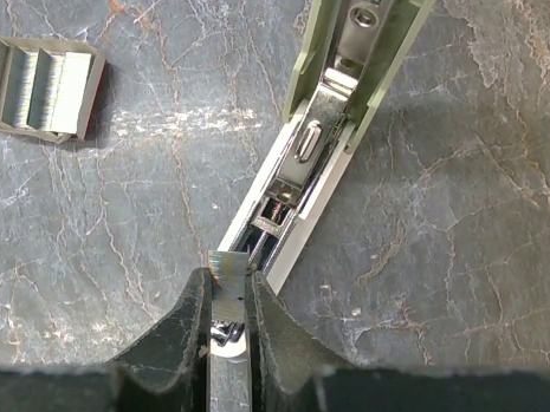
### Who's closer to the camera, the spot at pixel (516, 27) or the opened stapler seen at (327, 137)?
opened stapler seen at (327, 137)

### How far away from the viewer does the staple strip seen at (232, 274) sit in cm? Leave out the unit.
14.8

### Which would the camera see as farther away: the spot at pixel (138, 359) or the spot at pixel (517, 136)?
spot at pixel (517, 136)

